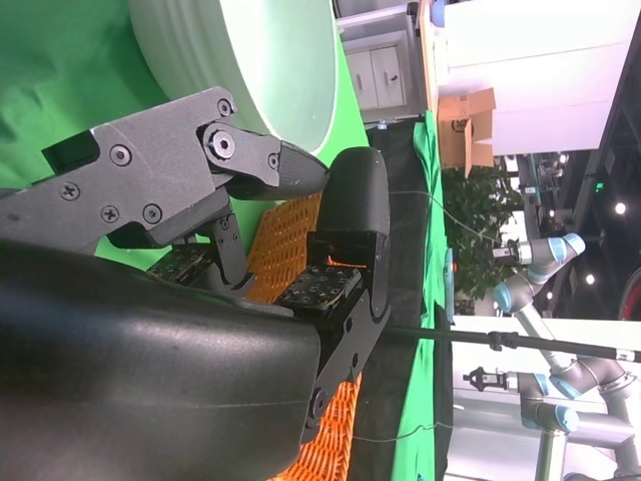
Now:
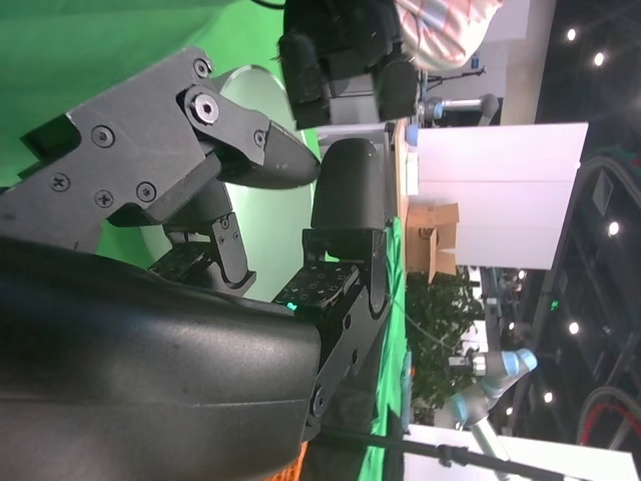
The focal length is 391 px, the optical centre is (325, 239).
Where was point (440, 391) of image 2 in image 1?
[480, 283]
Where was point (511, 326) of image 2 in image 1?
[551, 213]
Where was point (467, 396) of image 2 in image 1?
[510, 285]
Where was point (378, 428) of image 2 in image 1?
[427, 322]
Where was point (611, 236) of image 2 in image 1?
out of view
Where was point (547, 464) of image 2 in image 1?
[591, 340]
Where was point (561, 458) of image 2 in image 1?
[604, 333]
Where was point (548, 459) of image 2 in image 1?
[592, 335]
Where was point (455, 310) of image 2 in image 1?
[493, 203]
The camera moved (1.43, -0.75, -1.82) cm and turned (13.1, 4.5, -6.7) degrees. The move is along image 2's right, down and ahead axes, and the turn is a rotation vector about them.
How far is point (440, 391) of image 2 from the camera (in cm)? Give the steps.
In image 1: (480, 283)
Lens distortion: small
Corrected for the turn = (480, 283) rotated by (-13.1, -4.5, 6.7) degrees = (442, 392)
Shift in x = 442 - 440 = 2 px, too small to triangulate
Depth: about 419.0 cm
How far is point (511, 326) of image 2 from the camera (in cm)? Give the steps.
In image 1: (551, 213)
Lens distortion: small
Corrected for the turn = (551, 213) rotated by (-13.1, -4.5, 6.7) degrees = (512, 326)
Shift in x = 512 - 511 = 1 px, too small to triangulate
Depth: about 571.6 cm
